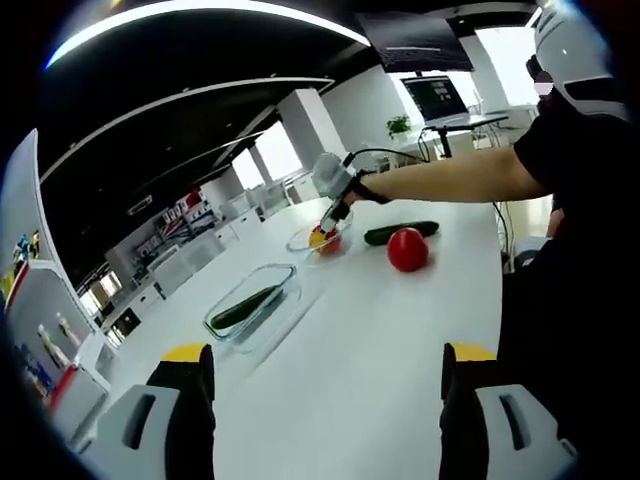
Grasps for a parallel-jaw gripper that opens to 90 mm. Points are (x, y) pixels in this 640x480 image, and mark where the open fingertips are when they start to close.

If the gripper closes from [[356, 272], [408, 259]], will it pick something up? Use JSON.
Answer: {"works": false, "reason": "finger_hits_object"}

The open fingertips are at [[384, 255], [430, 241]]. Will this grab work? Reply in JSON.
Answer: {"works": true}

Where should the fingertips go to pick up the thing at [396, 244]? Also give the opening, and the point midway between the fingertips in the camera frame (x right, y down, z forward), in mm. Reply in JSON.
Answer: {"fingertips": [[382, 256], [434, 245]], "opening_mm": 88, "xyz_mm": [128, 13, 320]}

